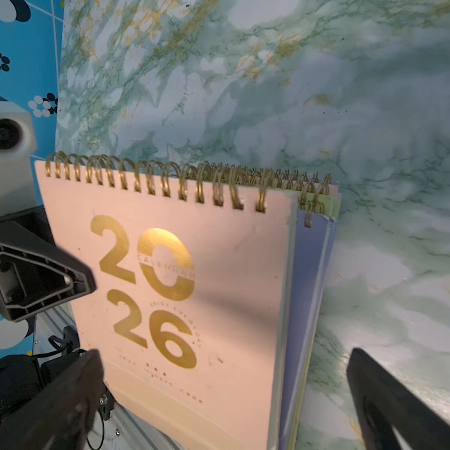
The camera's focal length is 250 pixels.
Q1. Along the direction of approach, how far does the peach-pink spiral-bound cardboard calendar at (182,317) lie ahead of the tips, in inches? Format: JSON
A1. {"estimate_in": 1.1}

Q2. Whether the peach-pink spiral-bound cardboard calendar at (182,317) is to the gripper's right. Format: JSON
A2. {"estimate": false}

